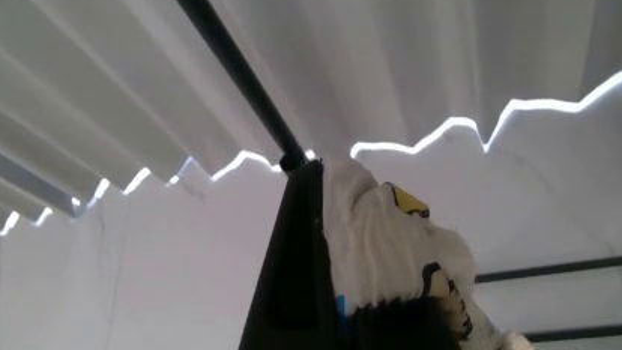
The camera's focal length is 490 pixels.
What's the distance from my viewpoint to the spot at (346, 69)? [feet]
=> 4.2 feet
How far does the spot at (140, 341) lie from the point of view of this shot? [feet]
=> 4.3 feet
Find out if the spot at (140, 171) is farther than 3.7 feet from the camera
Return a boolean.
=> true
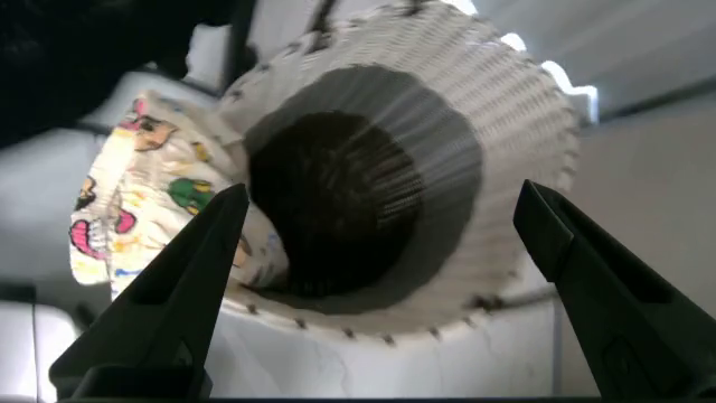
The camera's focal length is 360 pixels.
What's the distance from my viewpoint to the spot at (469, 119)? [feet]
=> 2.0 feet
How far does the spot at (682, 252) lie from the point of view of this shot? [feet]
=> 2.7 feet
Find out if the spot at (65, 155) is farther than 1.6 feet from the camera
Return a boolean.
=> true
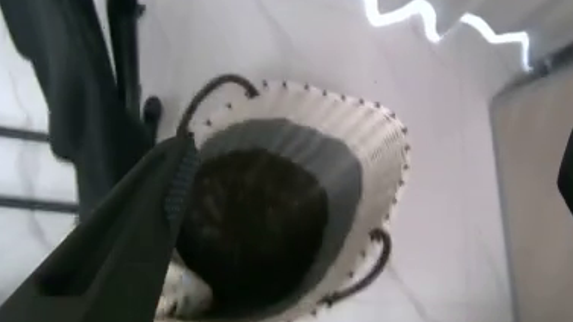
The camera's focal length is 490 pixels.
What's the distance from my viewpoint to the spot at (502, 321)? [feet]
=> 4.2 feet
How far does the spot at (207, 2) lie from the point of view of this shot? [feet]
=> 4.2 feet
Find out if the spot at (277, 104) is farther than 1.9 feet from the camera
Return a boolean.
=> true
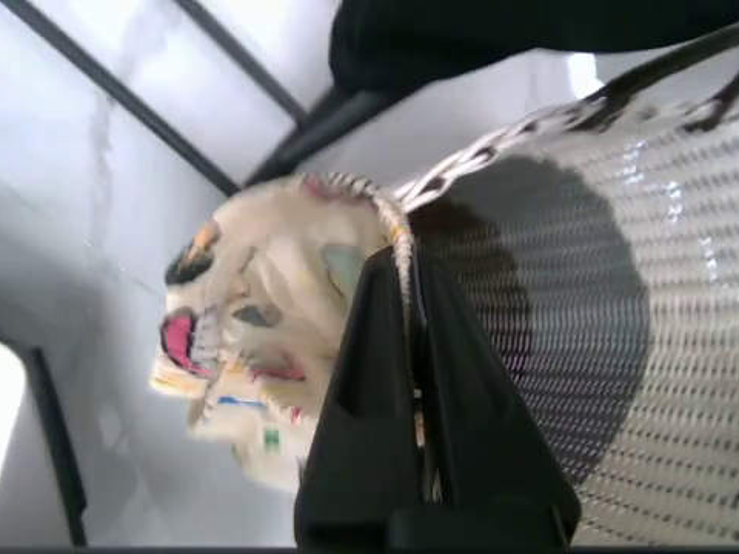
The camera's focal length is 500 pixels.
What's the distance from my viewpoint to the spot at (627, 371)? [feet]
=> 1.9 feet
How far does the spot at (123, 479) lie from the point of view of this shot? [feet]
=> 1.8 feet
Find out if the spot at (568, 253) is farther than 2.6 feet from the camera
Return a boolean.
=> false
